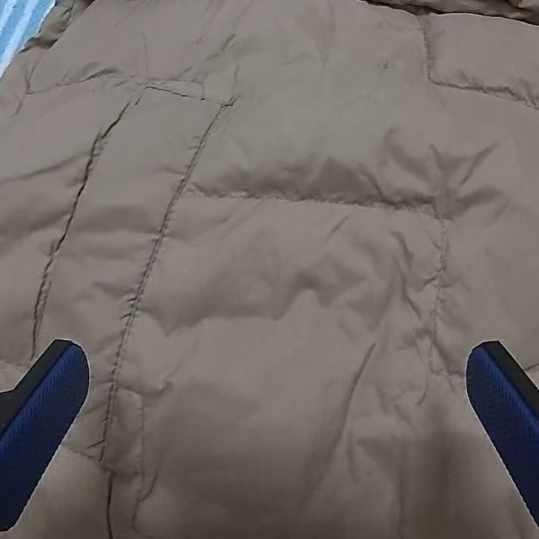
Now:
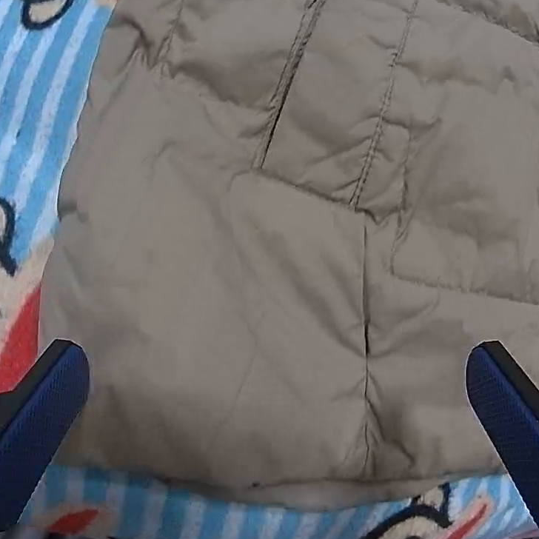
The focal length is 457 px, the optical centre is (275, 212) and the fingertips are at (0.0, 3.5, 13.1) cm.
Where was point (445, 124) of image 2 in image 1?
[177, 388]
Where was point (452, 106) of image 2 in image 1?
[199, 358]
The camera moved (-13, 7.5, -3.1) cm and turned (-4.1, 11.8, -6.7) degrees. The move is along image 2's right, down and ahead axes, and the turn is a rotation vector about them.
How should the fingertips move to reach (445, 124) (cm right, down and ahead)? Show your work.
Same point in image 1: (177, 388)
Lens distortion: large, but it has little effect on this depth
Without the rotation = (177, 388) rotated by (4.1, -11.8, 6.7) degrees = (57, 344)
Parallax in x = 57 - 445 = -388 px
Pixels from centre = 57 - 275 = -218 px
Depth = (focal length · move right - pixels from centre · move ahead) / parallax = (457 · (-13) - (-218) · (-3.1)) / (-388) = (-5941 - 675.8) / (-388) = -6616.8 / (-388) = 17.1 cm
Right of the camera ≈ 6.8 cm
Down from the camera ≈ -3.5 cm
From the fingertips = (right, down, depth) - fingertips = (6.8, -3.5, 17.1) - (0.0, 3.5, 13.1) = (6.8, -7.0, 4.0) cm
Between the fingers? no
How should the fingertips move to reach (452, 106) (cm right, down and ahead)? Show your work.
Same point in image 1: (199, 358)
Lens distortion: large, but it has little effect on this depth
Without the rotation = (199, 358) rotated by (4.1, -11.8, 6.7) degrees = (84, 315)
Parallax in x = 84 - 452 = -368 px
Pixels from centre = 84 - 275 = -191 px
Depth = (focal length · move right - pixels from centre · move ahead) / parallax = (457 · (-13) - (-191) · (-3.1)) / (-368) = (-5941 - 592.1) / (-368) = -6533.1 / (-368) = 17.8 cm
Right of the camera ≈ 7.3 cm
Down from the camera ≈ -4.4 cm
From the fingertips = (right, down, depth) - fingertips = (7.3, -4.4, 17.8) - (0.0, 3.5, 13.1) = (7.3, -7.9, 4.7) cm
Between the fingers? no
